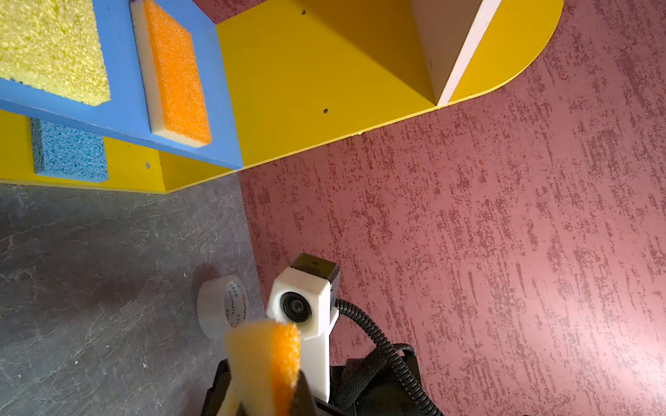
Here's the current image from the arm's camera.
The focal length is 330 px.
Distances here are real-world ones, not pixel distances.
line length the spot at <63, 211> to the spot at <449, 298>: 27.9 inches
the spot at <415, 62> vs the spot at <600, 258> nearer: the spot at <415, 62>
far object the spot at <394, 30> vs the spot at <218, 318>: the spot at <218, 318>
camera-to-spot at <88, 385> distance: 11.9 inches
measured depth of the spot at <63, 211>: 12.2 inches
